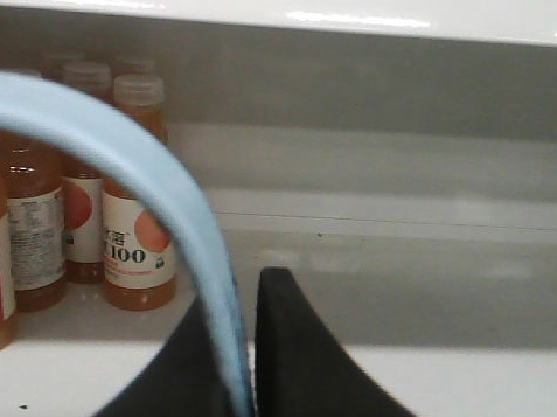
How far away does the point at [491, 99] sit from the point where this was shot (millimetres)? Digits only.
640
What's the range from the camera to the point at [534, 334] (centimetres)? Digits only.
54.0
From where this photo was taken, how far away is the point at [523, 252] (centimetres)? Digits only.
68.4
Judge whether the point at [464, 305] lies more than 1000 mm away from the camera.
No.
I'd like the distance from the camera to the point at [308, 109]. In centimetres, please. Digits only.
62.1
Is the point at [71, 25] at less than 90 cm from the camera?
Yes.
